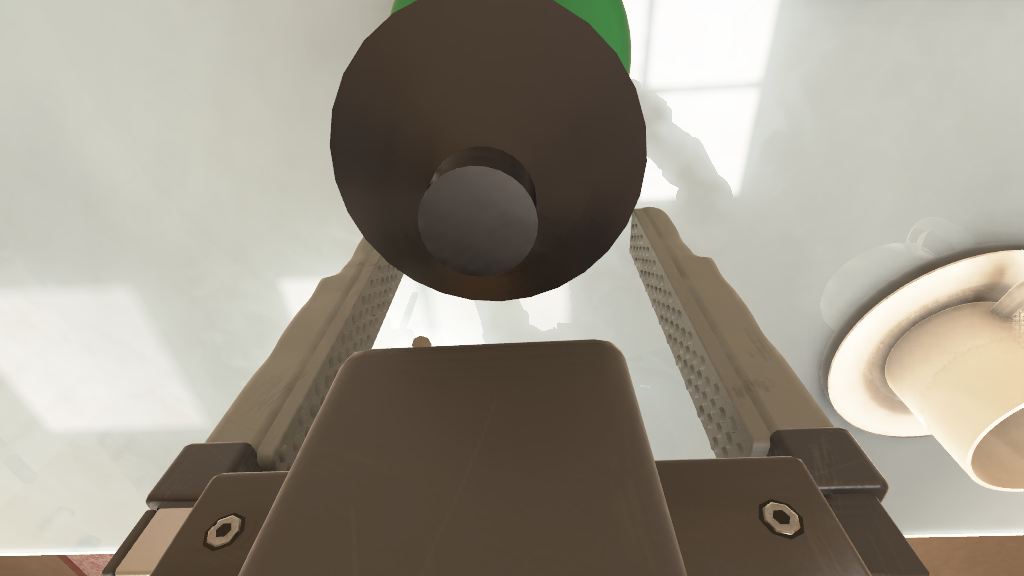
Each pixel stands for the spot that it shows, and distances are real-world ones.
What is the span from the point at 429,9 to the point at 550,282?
1.73 inches

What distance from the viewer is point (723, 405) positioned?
0.088 metres

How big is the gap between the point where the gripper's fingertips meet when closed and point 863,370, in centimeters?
34.4

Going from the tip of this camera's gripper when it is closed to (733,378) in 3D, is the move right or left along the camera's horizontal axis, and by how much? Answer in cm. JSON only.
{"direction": "right", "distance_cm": 4.1}

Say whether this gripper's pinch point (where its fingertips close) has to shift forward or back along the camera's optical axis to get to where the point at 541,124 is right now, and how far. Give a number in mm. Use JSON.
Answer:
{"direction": "back", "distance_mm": 108}

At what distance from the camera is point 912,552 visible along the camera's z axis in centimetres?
6.0

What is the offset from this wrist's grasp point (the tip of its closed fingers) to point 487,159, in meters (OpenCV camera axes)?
(-0.004, 0.004, -0.114)

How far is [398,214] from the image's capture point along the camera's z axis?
0.069 metres

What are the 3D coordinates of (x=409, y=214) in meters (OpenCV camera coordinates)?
(-0.015, -0.011, 0.067)

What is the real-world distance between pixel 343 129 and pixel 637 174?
1.73 inches

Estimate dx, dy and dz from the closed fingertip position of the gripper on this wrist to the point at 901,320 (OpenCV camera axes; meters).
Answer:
(0.280, 0.042, 0.170)

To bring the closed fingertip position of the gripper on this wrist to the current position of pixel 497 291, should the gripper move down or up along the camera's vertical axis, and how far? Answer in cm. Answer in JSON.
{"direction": "down", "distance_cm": 1.9}

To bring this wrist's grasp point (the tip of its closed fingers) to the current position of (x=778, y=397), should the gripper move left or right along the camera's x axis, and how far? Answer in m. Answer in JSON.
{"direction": "right", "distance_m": 0.046}

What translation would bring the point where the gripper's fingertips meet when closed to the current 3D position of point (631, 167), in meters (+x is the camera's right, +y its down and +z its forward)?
(0.016, 0.000, -0.098)

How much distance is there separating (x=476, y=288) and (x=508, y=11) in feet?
0.137

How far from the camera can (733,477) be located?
5.9cm

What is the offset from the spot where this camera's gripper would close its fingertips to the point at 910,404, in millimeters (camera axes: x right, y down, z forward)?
(290, 104, 174)

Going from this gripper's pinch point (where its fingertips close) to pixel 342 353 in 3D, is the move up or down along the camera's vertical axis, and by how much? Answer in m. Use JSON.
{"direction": "down", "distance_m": 0.034}

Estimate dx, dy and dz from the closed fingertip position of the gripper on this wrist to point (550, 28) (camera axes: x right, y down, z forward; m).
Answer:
(0.004, -0.015, -0.108)

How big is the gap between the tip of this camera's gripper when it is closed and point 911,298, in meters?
0.321
